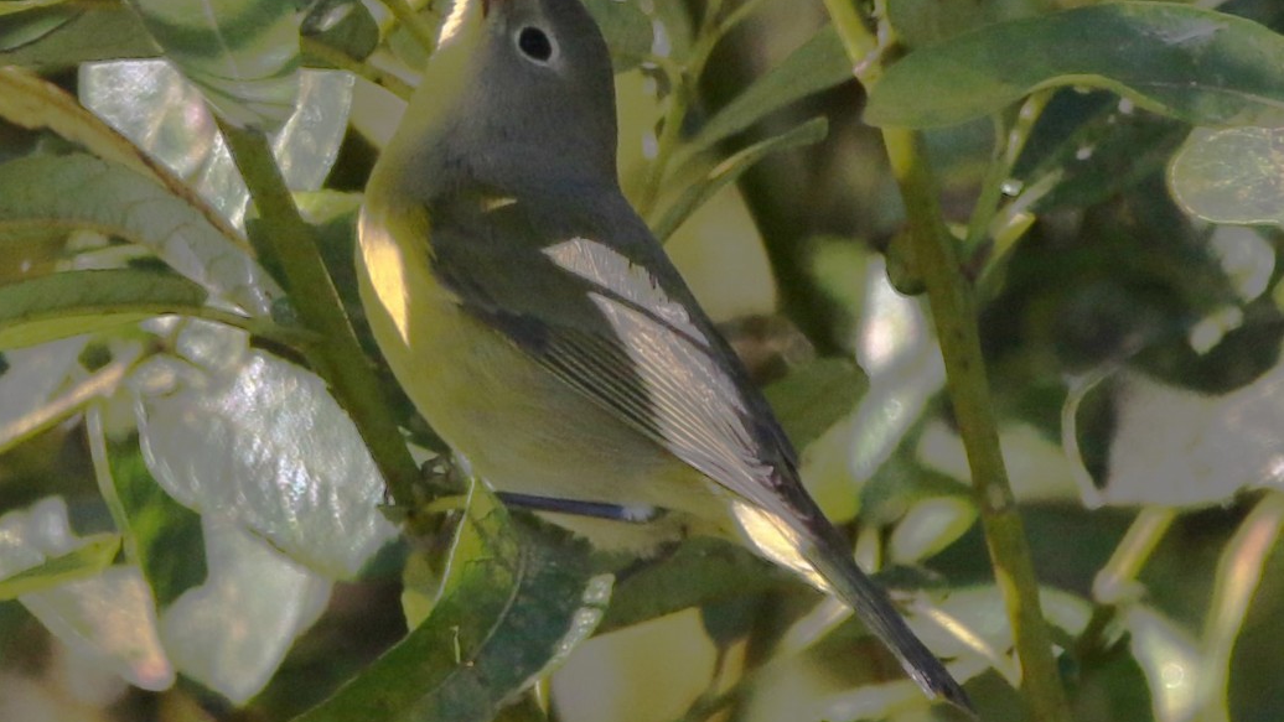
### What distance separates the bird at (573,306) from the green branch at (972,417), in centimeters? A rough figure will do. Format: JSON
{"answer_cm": 8}

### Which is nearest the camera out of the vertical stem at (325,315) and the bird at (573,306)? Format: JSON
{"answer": "vertical stem"}

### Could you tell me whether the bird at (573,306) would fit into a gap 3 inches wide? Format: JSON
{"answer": true}

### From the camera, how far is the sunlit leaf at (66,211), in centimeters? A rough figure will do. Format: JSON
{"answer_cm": 30}

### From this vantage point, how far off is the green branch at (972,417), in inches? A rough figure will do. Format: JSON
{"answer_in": 12}

